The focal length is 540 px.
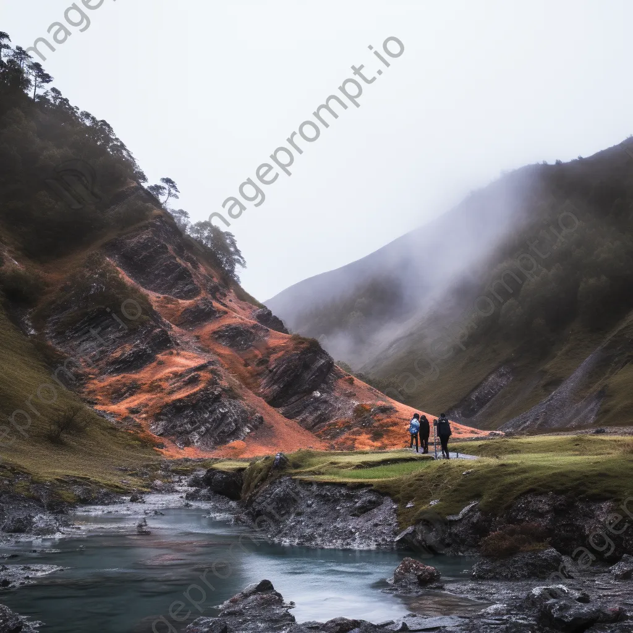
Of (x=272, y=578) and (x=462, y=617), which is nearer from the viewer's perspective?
(x=462, y=617)

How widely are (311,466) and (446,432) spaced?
10737mm

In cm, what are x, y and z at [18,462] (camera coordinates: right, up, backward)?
(-2231, -1096, -4081)

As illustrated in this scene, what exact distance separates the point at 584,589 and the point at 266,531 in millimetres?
18876

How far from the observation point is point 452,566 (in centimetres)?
1970

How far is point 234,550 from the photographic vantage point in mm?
25562

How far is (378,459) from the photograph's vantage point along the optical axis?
110 ft

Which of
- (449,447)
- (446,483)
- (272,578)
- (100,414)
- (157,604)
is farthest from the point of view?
(100,414)

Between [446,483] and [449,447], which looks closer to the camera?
[446,483]

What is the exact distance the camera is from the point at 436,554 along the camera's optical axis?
21.7 m

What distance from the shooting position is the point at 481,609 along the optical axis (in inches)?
569

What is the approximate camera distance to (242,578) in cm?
2028

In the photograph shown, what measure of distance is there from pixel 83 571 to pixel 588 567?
18.1m

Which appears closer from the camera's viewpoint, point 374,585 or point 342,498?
point 374,585

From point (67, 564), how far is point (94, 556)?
199 centimetres

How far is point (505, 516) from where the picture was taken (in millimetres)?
20859

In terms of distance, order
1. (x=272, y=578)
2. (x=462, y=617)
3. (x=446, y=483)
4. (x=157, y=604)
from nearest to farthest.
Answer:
(x=462, y=617), (x=157, y=604), (x=272, y=578), (x=446, y=483)

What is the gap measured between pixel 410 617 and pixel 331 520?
13519 millimetres

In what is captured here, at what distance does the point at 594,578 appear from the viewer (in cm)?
1630

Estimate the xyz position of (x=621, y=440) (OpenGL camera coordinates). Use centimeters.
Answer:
(1803, -733, -3219)

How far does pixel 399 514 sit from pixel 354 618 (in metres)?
10.7

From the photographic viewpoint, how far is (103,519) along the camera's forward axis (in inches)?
1374

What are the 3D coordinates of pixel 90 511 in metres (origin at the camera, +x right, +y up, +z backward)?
(-15.82, -13.65, -38.12)
